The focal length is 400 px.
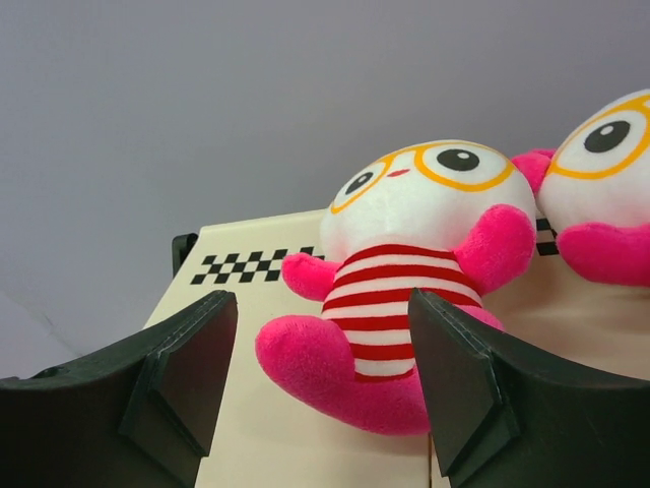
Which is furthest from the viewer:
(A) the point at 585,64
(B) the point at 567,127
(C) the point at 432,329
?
(B) the point at 567,127

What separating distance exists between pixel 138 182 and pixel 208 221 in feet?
0.347

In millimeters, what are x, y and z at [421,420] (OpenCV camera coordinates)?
(42, 75, 167)

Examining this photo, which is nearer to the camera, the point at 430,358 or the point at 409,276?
the point at 430,358

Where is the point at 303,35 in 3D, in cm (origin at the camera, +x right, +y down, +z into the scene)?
(-1.8, -19.1, 36.6)

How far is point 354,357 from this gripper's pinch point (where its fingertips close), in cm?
4.2

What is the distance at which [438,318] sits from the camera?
0.380 feet

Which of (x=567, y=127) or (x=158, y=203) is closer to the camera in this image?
(x=567, y=127)

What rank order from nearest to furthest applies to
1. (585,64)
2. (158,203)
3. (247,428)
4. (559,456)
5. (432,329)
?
(559,456)
(432,329)
(247,428)
(585,64)
(158,203)

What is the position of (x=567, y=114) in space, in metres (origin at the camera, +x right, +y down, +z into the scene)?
(0.219, -0.115, 0.355)

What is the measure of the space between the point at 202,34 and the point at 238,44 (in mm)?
37

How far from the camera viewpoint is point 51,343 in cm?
92.6

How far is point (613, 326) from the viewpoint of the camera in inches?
8.16

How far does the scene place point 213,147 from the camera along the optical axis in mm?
472

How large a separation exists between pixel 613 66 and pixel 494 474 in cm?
37.1

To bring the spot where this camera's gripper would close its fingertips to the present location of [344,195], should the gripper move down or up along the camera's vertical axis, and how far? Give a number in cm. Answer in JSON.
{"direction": "up", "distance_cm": 4.8}

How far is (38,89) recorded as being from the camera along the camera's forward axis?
0.478 m

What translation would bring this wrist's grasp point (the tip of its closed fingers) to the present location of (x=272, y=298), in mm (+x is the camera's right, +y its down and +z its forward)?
(-36, 24, 160)

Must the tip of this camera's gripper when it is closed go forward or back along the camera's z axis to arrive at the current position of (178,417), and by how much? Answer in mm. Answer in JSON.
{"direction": "back", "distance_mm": 57}

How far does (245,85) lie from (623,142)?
33.4cm

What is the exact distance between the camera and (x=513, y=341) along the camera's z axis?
3.69 inches

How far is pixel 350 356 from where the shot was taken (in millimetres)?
170

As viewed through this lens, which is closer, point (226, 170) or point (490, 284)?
point (490, 284)

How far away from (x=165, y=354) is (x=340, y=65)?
0.351 m

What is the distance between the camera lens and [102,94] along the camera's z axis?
1.507 ft

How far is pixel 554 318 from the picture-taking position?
0.729 feet

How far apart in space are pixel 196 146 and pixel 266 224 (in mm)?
164
